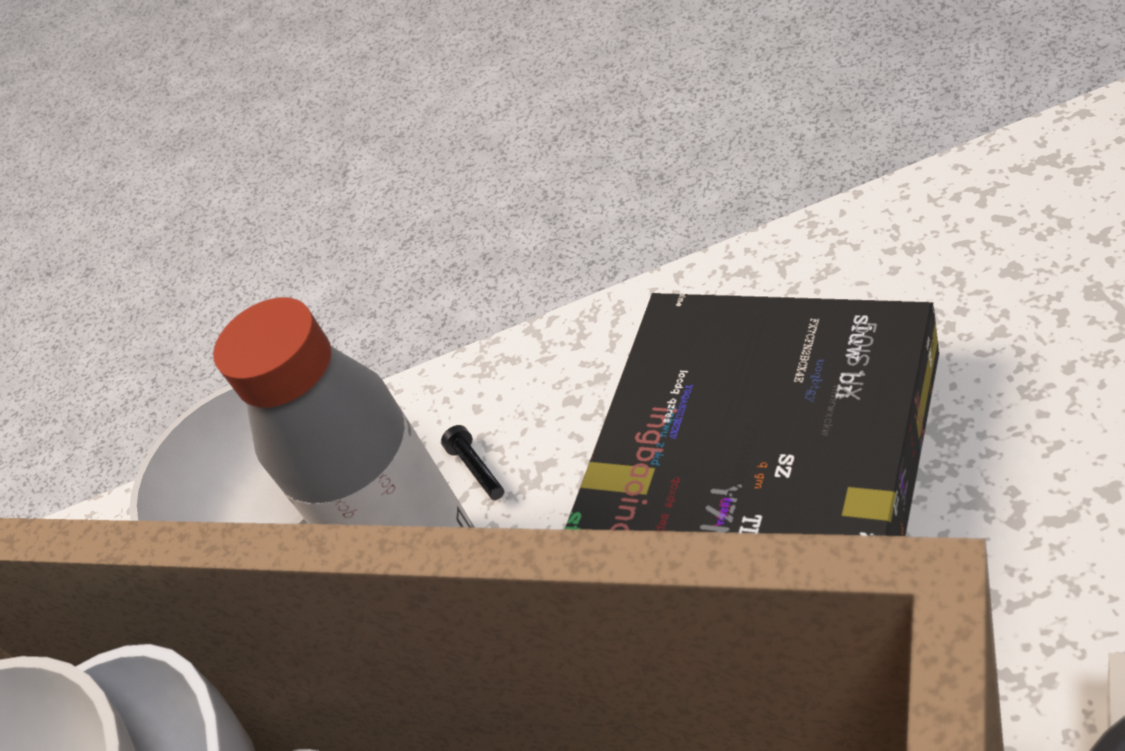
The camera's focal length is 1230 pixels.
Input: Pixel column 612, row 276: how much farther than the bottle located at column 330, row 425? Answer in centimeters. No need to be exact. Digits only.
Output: 130
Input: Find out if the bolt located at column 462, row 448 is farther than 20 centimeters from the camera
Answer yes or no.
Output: yes
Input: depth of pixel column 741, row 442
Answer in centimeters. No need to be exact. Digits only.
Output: 39
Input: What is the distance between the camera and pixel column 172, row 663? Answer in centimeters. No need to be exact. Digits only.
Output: 29
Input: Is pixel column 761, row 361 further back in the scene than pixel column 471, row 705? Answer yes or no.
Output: yes
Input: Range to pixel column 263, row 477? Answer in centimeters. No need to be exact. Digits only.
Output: 48
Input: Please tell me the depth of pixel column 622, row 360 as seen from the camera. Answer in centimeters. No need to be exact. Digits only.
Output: 47
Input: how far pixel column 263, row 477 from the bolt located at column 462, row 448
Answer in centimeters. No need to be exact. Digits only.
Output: 9
